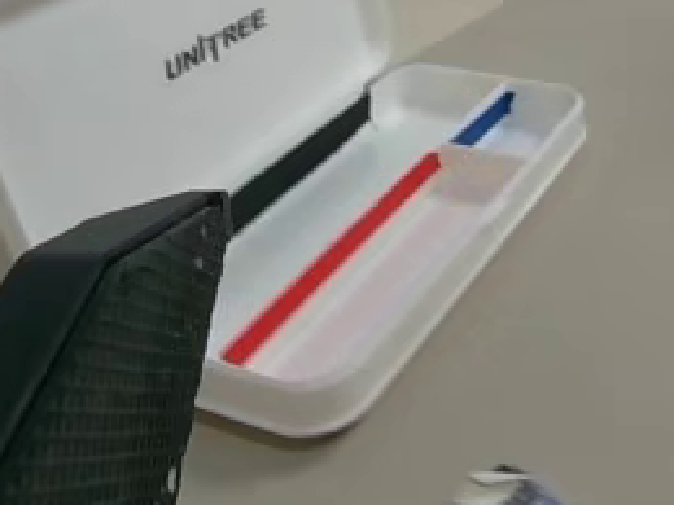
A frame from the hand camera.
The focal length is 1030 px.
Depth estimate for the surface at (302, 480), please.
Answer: 24.3 cm
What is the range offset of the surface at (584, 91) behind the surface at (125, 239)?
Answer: 32.5 cm
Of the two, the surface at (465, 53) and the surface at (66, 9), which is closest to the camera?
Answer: the surface at (66, 9)
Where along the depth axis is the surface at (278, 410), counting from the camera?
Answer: 26.0 cm
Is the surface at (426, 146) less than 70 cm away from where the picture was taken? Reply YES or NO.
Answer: YES
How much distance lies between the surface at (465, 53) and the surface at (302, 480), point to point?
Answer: 26.9 cm
